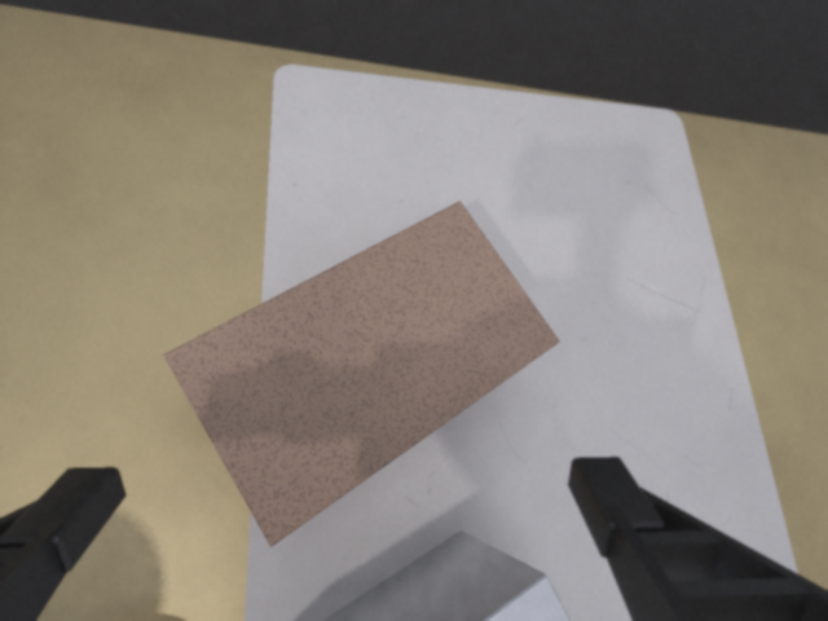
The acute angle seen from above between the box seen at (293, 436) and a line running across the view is 34 deg.
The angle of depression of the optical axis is 69 deg.
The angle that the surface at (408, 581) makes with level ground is 90 deg.
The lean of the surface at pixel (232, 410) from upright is 90 deg.
